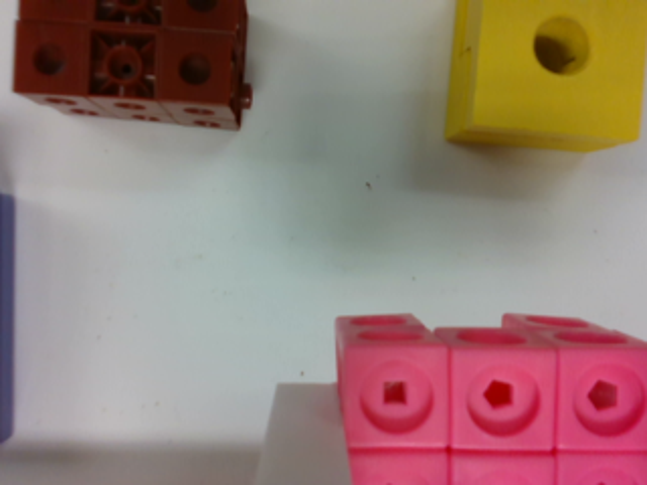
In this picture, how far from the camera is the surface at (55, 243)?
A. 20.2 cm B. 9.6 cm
A. 20.2 cm
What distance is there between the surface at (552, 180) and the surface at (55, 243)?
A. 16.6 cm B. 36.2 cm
A. 16.6 cm
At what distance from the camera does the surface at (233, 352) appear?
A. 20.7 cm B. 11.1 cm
A. 20.7 cm
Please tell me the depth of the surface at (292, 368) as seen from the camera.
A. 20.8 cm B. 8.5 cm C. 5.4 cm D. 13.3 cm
A. 20.8 cm
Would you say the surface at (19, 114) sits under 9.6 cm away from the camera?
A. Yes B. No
B. No
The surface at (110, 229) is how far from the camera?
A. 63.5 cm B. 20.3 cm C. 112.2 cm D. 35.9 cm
B. 20.3 cm
